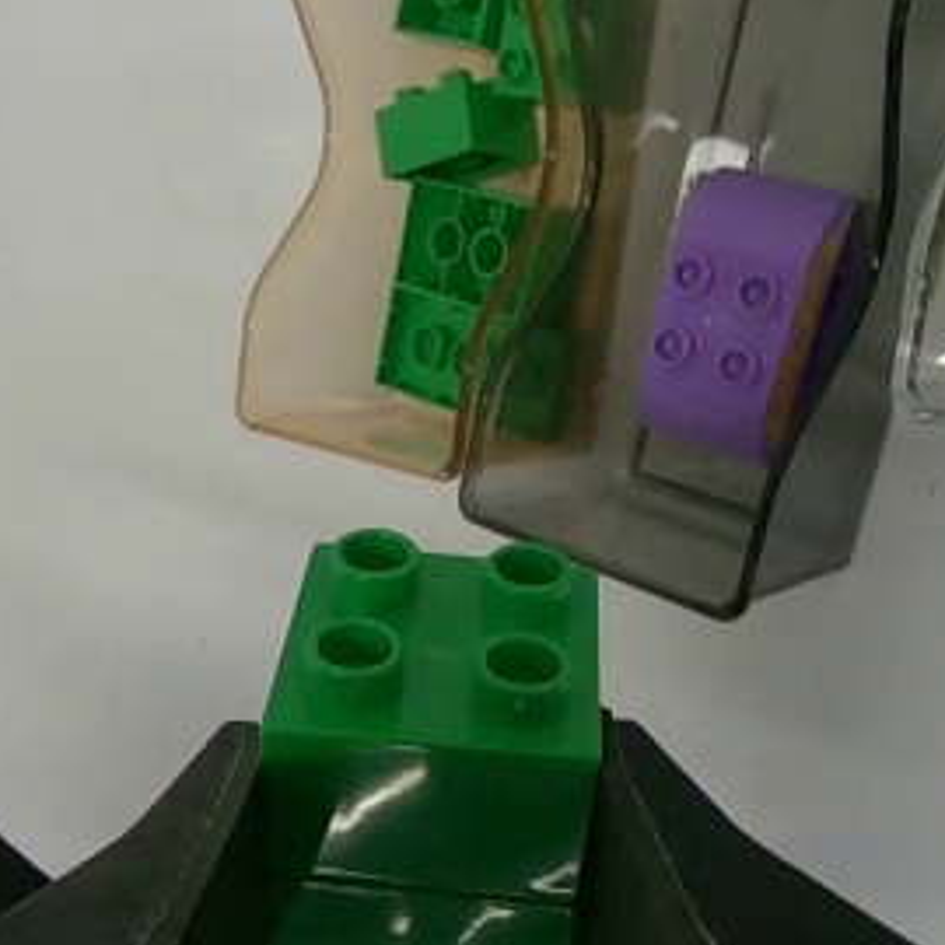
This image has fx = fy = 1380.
To put the purple brick at (740,316) dead centre, is aiming the camera a bit more to the right the correct fix?
yes
To hold on to the smoky grey bin at (817,36) for as long as possible while panning, which way should the camera go, right or left?
right
